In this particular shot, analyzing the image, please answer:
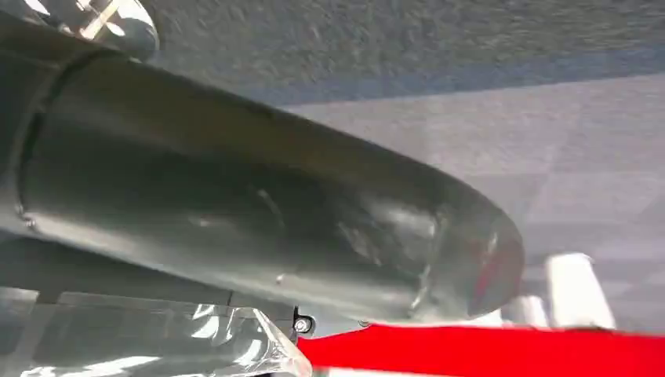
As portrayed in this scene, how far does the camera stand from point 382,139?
3.807ft
